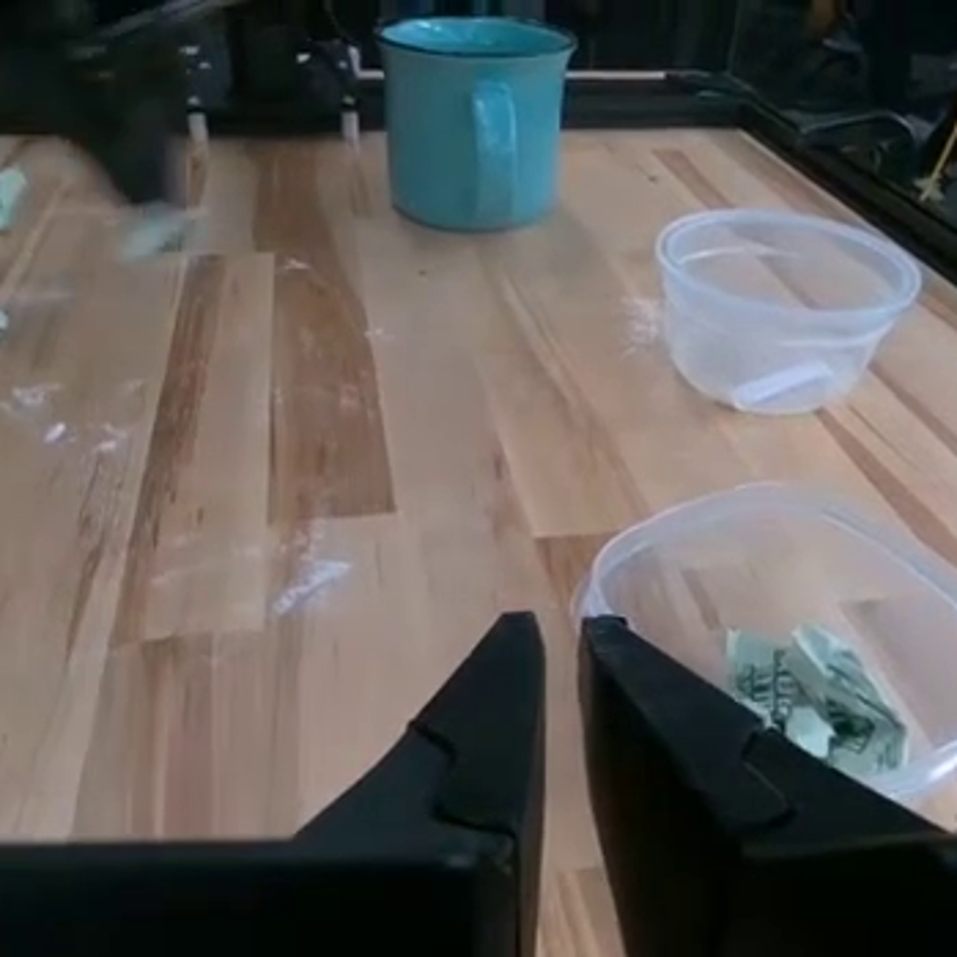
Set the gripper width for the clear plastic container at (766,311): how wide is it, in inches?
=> 3.4
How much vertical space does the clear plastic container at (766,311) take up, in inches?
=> 2.1
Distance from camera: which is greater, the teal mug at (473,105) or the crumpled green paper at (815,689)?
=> teal mug
